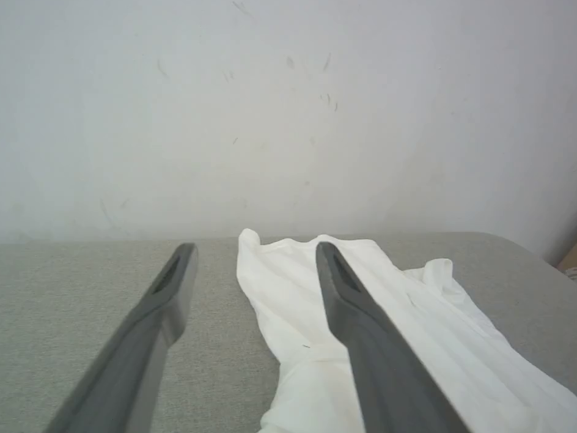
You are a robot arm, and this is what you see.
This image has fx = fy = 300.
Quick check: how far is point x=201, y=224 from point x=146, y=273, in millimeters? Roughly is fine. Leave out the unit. 236
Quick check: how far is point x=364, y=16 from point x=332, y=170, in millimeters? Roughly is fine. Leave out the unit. 267
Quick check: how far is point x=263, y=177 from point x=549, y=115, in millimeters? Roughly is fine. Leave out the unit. 683
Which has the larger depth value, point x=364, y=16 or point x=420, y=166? point x=420, y=166
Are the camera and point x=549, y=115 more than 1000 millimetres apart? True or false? false
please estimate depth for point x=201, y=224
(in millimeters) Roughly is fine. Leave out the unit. 588
